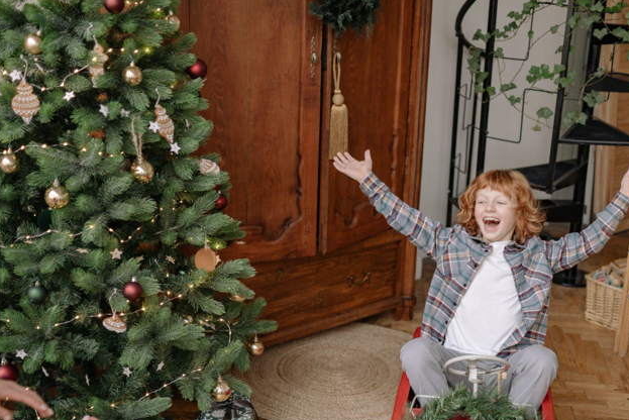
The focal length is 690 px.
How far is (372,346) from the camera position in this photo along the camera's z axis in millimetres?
3121

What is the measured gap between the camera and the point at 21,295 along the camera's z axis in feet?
6.22

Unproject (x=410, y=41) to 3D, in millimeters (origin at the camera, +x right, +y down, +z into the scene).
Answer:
(411, -721, 2961)

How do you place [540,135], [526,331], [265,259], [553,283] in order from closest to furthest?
[526,331], [265,259], [553,283], [540,135]

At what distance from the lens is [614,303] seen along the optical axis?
10.9 feet

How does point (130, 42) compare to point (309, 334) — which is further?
point (309, 334)

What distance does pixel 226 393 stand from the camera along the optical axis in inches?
81.4

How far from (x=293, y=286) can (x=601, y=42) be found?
1.89 m

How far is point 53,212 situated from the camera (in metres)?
1.86

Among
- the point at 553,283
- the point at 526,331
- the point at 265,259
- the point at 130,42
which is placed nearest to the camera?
the point at 130,42

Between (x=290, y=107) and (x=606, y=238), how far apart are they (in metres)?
1.20

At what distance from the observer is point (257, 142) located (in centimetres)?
258

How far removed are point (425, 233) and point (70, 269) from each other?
1.18 m

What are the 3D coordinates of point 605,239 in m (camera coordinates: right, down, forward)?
(0.94, 0.10, 2.25)

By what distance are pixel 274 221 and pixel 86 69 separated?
1.05m

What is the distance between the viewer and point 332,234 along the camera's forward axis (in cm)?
288

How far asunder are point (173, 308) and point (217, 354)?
0.67 ft

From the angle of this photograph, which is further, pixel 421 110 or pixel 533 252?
pixel 421 110

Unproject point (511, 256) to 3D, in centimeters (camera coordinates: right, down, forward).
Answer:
(65, 16, 230)

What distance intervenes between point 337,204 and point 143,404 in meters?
1.23

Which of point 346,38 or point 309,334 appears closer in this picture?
point 346,38

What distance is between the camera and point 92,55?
1.80 m

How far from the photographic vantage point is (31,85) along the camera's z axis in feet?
5.86
